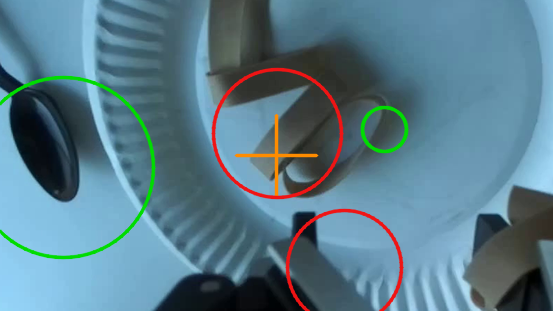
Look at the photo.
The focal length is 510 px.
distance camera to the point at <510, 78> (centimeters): 18.9
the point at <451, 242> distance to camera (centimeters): 21.7
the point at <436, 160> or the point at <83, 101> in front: point at <436, 160>
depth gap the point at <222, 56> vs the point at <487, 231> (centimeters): 3.9
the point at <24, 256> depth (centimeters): 30.6
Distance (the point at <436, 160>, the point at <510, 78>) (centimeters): 4.3
